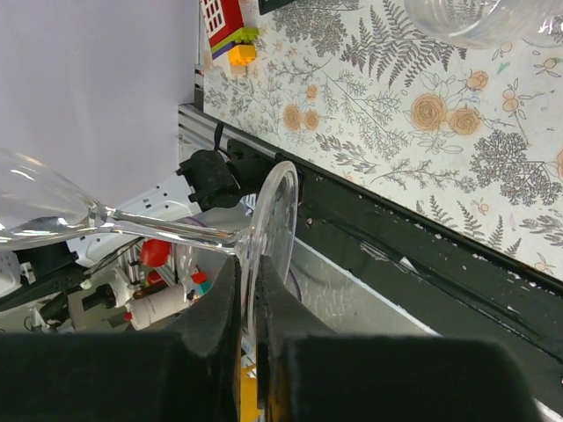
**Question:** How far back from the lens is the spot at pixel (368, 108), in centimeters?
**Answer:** 48.1

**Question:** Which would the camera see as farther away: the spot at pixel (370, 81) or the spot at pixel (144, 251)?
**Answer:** spot at pixel (144, 251)

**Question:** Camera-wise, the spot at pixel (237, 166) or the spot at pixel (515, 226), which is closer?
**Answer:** spot at pixel (515, 226)

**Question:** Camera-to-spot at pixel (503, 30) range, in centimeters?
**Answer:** 22.5

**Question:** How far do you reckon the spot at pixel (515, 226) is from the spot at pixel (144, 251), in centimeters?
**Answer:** 90.6

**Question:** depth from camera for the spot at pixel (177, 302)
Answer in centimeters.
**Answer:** 105.5

